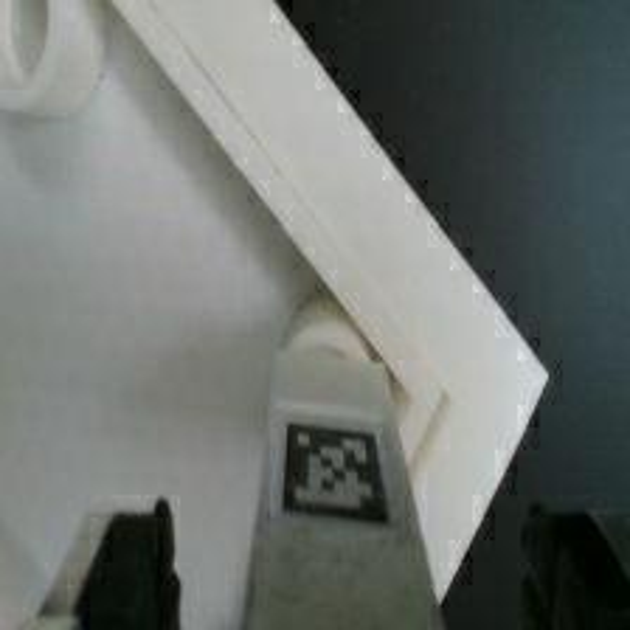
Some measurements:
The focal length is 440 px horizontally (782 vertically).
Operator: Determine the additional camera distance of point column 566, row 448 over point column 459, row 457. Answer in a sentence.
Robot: It's 1.1 inches deeper.
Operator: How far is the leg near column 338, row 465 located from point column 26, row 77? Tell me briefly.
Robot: Best guess: 5.0 inches.
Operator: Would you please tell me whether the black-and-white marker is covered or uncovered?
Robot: The marker is uncovered and facing the camera.
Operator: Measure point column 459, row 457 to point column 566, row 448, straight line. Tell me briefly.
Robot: Straight line: 2.1 inches.
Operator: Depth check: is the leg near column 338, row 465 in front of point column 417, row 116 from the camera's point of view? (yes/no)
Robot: Yes
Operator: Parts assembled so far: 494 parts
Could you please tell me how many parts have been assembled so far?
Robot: 494 parts
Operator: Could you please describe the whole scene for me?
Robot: A grey piece with a square black-and-white marker on it reaches up from the bottom towards the inner corner of a white panel with a raised edge. Part of a white, rounded, ring-like shape shows at the top left, and dark gripper fingers are blurred at the bottom. The background on the right is dark.
